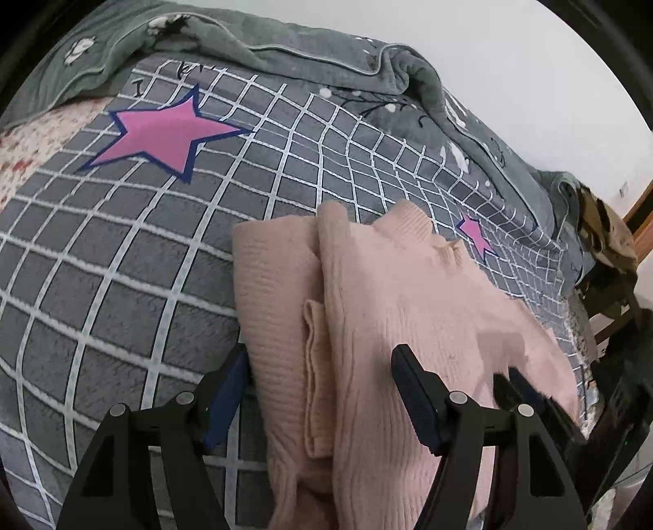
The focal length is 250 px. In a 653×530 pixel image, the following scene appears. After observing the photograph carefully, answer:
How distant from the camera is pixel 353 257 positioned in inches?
5.46

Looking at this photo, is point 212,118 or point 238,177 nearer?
point 238,177

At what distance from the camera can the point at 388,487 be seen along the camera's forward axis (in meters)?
0.08

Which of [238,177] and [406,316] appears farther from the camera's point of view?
[238,177]

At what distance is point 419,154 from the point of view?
0.36 m

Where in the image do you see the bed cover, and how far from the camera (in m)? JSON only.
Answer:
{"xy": [123, 265], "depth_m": 0.107}

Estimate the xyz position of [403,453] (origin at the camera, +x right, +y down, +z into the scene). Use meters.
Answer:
(0.035, 0.074, 0.087)

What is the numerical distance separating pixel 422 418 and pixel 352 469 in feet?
0.12

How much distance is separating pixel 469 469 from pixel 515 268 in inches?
19.14

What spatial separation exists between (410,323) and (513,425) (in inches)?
3.47

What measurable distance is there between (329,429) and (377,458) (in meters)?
0.03

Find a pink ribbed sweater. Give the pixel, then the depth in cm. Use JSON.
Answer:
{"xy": [408, 294], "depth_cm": 15.9}

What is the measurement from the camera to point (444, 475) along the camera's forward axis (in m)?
0.04

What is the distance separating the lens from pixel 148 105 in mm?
188

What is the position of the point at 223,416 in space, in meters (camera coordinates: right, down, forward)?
(-0.035, 0.047, 0.075)

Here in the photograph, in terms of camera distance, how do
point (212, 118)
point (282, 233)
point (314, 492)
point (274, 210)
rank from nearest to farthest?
point (314, 492) → point (282, 233) → point (274, 210) → point (212, 118)

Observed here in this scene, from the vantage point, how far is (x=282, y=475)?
0.08 meters

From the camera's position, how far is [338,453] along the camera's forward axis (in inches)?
3.29

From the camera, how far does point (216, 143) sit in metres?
0.20
